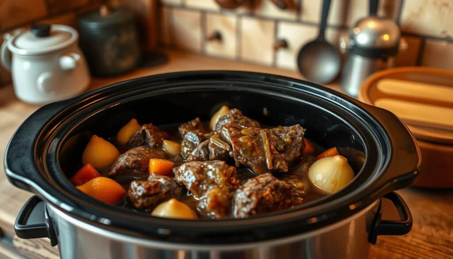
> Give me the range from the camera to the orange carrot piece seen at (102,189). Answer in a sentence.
The orange carrot piece seen at (102,189) lies at roughly 591 millimetres from the camera.
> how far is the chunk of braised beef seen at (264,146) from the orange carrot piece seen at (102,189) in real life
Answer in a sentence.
distance from the orange carrot piece seen at (102,189) to the chunk of braised beef seen at (264,146) is roughly 151 millimetres
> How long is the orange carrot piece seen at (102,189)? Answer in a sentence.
From one end to the other, the orange carrot piece seen at (102,189) is roughly 42 millimetres.
